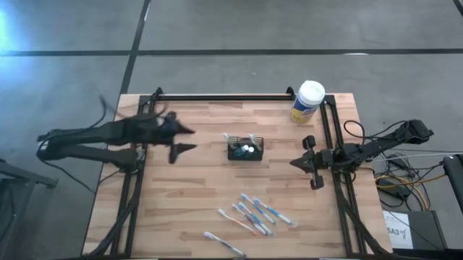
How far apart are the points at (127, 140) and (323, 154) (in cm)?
62.3
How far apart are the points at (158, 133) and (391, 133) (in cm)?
80.5
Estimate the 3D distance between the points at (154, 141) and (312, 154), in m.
0.547
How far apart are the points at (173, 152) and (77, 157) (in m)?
0.364
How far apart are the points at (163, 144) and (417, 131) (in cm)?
89.7
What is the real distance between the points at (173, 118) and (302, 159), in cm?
47.5
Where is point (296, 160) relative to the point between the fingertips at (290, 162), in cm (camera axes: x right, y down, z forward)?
2.0, -0.8, -0.3
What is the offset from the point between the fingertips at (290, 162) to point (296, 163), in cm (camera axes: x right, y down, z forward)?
2.1, 0.2, -0.7
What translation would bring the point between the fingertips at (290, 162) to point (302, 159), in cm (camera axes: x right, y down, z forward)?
4.1, -1.3, -0.2
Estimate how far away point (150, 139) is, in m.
0.757
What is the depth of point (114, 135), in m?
0.695
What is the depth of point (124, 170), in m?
0.930
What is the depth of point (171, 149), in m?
0.743
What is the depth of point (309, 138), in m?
0.830
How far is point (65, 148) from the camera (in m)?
0.776
